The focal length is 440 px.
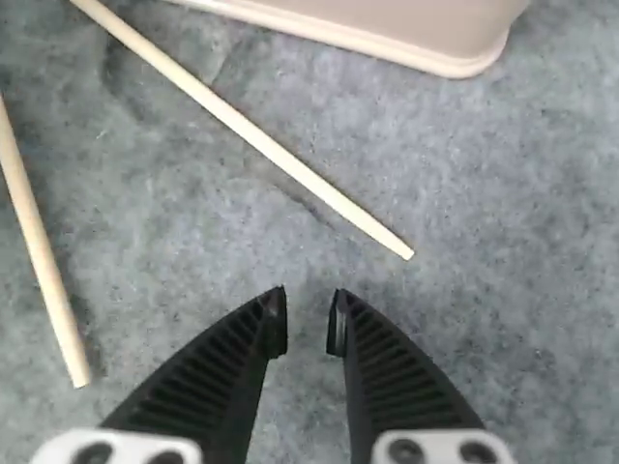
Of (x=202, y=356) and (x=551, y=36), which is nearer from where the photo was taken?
(x=202, y=356)

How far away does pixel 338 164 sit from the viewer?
145 millimetres

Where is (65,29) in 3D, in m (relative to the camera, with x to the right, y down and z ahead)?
(-0.080, -0.067, 0.148)

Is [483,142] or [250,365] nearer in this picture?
[250,365]

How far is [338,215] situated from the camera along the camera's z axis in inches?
5.64

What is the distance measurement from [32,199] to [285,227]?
80mm

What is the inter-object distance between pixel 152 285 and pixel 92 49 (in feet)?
0.266

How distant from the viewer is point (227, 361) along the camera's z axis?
99mm

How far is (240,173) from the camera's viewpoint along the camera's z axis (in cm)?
14.4

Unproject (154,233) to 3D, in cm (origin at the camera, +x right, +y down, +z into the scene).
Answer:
(-4.8, 0.2, 14.1)

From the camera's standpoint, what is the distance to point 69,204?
0.141 meters

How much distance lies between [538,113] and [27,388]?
0.186 m

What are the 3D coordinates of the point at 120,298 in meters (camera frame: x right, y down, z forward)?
(-0.058, 0.022, 0.138)

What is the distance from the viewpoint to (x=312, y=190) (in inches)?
5.62

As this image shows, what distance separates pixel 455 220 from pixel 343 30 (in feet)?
0.237

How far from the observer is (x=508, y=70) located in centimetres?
15.1

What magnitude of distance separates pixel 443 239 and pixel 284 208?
2.07 inches

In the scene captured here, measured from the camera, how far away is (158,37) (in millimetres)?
149

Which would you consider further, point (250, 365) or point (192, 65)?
point (192, 65)

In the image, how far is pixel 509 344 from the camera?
13.9cm

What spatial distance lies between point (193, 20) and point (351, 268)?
99 millimetres
